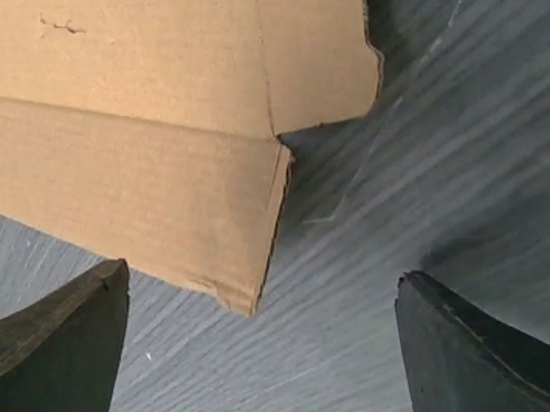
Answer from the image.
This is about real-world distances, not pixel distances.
Going straight from the spot at pixel (332,147) to the spot at pixel (174,203) covers 6.8 centimetres.
The camera depth at the spot at pixel (149,307) is 24.9 centimetres.
Along the optical axis, the spot at pixel (13,84) is offset behind the spot at pixel (332,147) by 9.5 centimetres.
The z-distance from the camera to the spot at pixel (349,44) is 14.3 centimetres.
The estimated depth of the spot at pixel (174,203) from the camera is 20.4 centimetres.
The camera is separated from the spot at pixel (391,202) by 15.2 centimetres.
